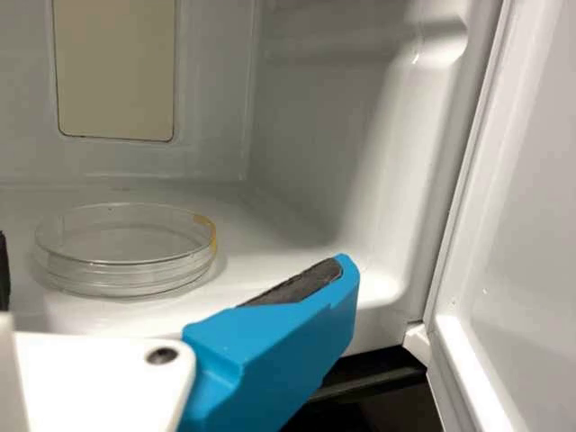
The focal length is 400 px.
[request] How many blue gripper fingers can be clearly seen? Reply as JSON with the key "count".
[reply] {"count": 1}
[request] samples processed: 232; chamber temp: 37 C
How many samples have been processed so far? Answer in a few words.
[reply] 232 samples
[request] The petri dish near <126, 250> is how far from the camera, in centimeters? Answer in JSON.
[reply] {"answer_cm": 24.1}
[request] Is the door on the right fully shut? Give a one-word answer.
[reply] No
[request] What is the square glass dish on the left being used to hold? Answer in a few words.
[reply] The dish is round, and looks empty.
